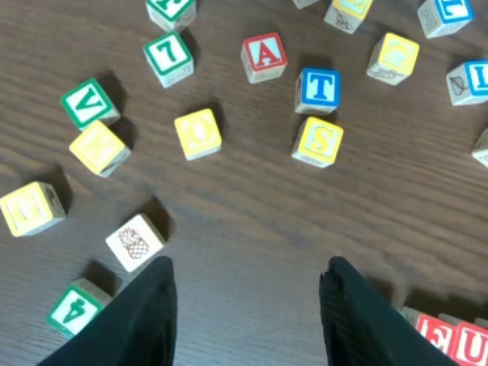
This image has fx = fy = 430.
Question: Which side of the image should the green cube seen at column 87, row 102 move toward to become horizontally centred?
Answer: Right.

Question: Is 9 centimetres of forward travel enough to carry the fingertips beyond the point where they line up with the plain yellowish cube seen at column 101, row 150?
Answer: No.

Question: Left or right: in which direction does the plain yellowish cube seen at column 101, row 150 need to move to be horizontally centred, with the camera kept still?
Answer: Right.

